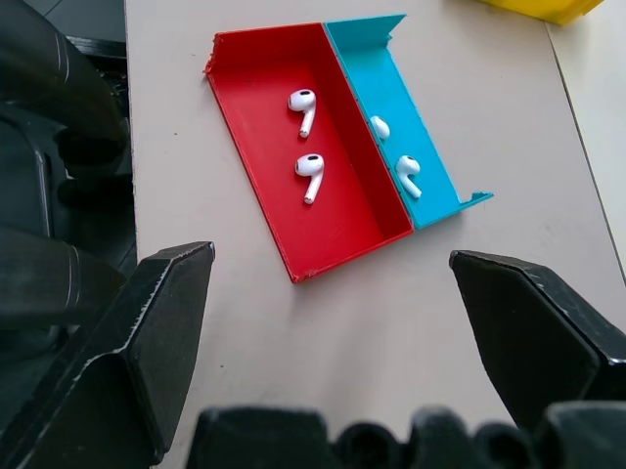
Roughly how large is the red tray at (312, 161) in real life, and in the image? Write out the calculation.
True size ≈ 14.7 cm
Opposite edges: (256, 30), (354, 257)
Size in the image = √((354 − 256)² + (257 − 30)²) = 247 px
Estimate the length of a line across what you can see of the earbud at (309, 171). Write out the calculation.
True size ≈ 3.1 cm
Opposite edges: (309, 154), (309, 203)
Size in the image = 203 − 154 = 49 px
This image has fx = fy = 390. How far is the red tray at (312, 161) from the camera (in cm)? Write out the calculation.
Distance from the camera = focal length × true size / size in the image = 390 × 14.7 / 247 = 23.2 cm
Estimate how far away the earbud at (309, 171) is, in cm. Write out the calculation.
Distance from the camera = focal length × true size / size in the image = 390 × 3.1 / 49 = 24.7 cm
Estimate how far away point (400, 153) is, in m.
0.27
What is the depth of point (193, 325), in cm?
8.5
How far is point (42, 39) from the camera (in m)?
0.40
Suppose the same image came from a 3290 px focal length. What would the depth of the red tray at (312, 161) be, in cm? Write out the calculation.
Distance from the camera = focal length × true size / size in the image = 3290 × 14.7 / 247 = 195.8 cm
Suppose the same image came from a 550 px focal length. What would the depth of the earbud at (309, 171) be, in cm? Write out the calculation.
Distance from the camera = focal length × true size / size in the image = 550 × 3.1 / 49 = 34.8 cm
